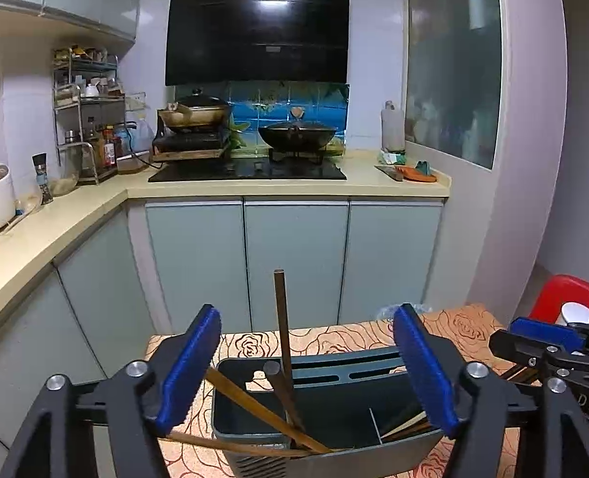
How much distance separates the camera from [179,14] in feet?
3.38

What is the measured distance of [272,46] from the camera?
3.773 ft

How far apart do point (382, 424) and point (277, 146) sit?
106.2cm

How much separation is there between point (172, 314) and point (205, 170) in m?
0.62

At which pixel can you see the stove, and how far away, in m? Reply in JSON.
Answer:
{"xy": [251, 168], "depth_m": 1.150}

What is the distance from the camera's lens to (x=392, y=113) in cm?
133.3

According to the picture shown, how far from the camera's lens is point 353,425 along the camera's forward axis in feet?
0.81

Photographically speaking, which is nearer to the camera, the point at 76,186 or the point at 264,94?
the point at 76,186

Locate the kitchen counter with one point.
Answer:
[36, 232]

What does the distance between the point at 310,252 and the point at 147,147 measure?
954mm

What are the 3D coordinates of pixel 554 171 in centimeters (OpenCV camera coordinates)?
(88.0, -22.6, 71.8)

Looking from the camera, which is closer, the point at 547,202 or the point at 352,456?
the point at 352,456

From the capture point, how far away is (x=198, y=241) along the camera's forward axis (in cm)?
105.1

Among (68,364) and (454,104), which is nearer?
(68,364)

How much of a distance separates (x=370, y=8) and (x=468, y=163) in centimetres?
98.8

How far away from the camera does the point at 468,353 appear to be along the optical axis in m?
0.43

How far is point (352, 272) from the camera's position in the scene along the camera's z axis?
1.15m

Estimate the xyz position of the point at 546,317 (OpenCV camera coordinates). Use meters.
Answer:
(0.754, 0.242, 0.645)

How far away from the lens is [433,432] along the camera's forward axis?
0.21 m

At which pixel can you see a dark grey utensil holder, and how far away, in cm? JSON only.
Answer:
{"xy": [335, 443], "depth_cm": 25.5}
